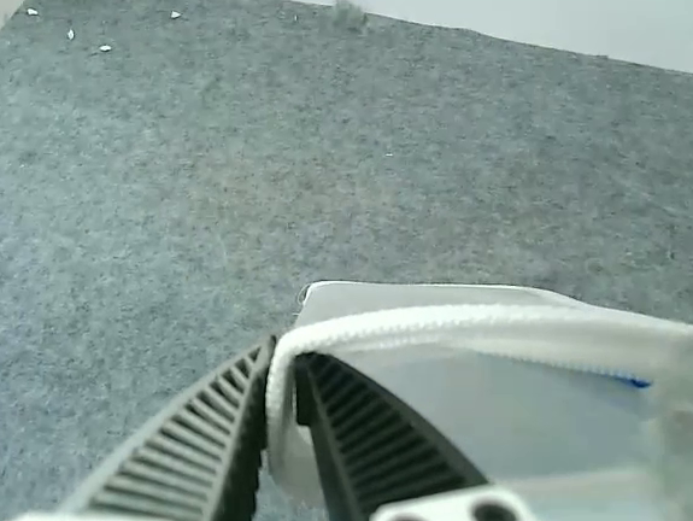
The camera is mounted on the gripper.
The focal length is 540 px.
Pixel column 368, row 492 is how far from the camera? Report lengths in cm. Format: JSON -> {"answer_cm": 8.4}
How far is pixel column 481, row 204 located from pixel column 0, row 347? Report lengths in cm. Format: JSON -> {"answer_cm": 29.6}
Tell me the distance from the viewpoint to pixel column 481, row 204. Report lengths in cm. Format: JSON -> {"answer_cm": 35.2}
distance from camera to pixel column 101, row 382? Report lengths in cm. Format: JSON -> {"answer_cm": 28.7}
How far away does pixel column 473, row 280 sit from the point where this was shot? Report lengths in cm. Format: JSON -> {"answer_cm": 32.0}
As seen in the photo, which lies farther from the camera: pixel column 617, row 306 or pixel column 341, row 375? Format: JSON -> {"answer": "pixel column 617, row 306"}
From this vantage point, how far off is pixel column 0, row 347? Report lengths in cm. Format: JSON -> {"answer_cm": 29.8}
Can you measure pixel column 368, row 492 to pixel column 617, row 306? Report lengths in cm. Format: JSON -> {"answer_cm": 27.3}
